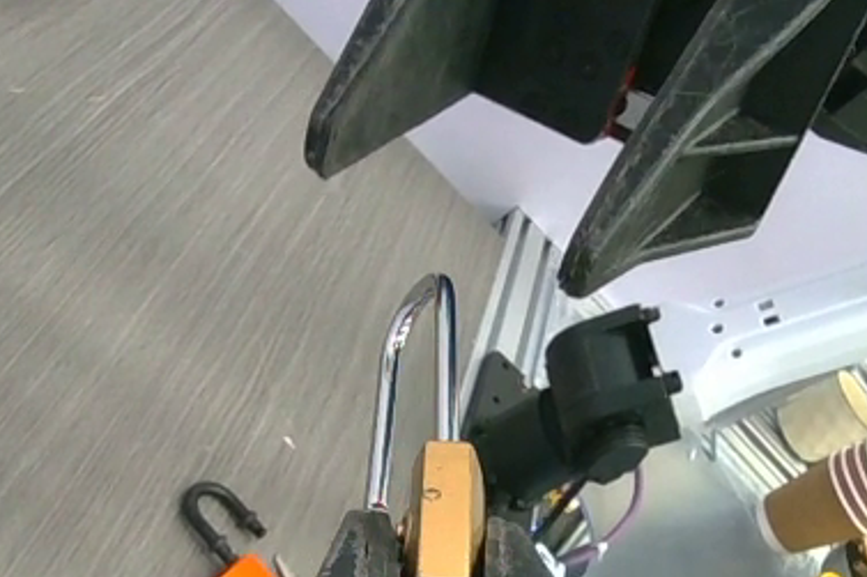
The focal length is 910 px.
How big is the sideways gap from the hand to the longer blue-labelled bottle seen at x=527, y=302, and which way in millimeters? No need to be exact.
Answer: I can't spot any longer blue-labelled bottle.
